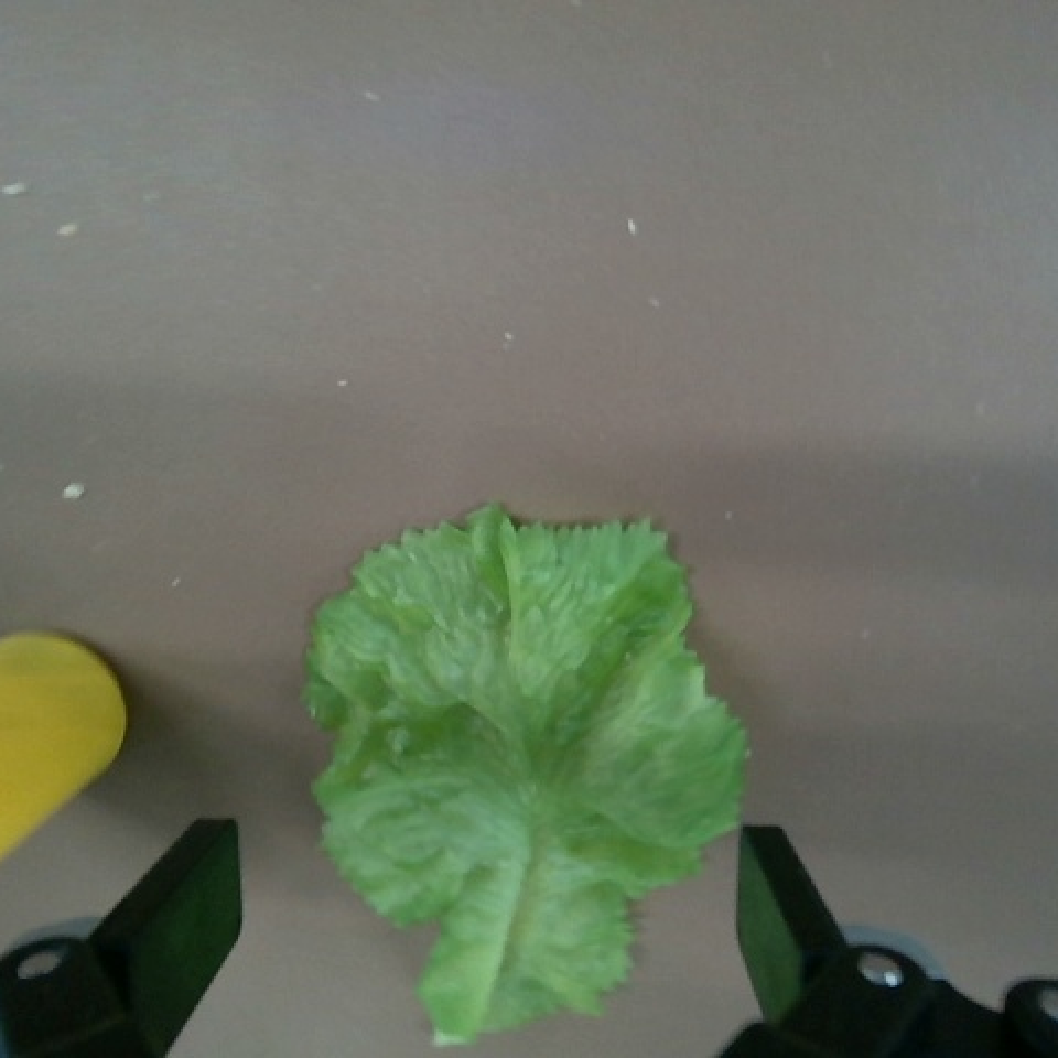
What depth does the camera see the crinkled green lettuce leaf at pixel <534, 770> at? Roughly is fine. 23 cm
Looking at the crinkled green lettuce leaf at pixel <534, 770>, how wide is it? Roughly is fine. 11 cm
